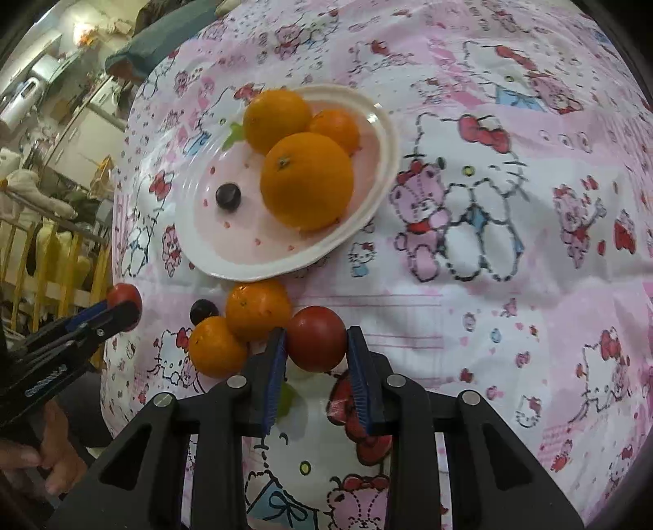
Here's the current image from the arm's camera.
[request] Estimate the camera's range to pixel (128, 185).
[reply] 32.2 cm
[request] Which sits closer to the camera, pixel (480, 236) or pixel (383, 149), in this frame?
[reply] pixel (480, 236)
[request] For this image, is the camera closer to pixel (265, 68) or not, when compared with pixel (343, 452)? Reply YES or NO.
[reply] NO
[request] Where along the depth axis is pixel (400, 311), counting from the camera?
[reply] 13.2 cm
